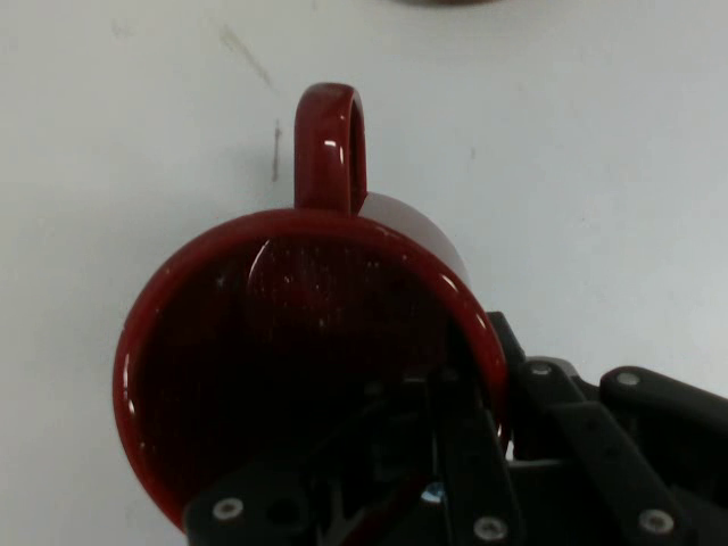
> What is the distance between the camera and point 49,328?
The camera is 35.2 centimeters from point 49,328.
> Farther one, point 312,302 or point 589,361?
It would be point 589,361.
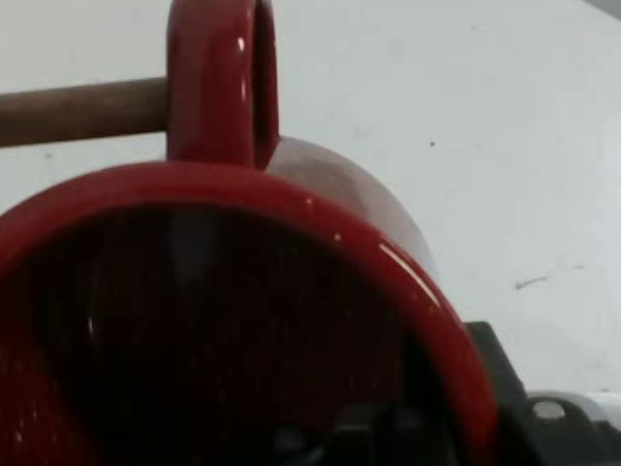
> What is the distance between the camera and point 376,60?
The camera is 66.9 centimeters from point 376,60.
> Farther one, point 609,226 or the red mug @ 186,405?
It would be point 609,226.
